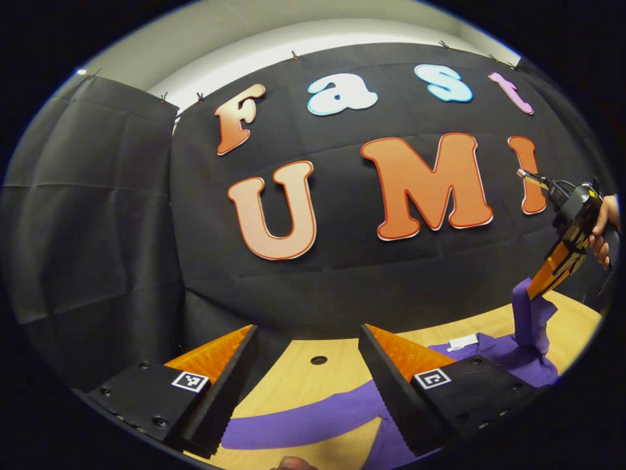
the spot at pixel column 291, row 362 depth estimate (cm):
60.8
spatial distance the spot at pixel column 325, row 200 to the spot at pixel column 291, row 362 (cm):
65.3
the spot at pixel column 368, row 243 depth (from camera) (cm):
64.9
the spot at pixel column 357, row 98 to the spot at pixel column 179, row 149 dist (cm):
93.3
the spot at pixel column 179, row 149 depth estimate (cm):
87.8
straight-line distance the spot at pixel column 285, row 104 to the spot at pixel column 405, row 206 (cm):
65.5
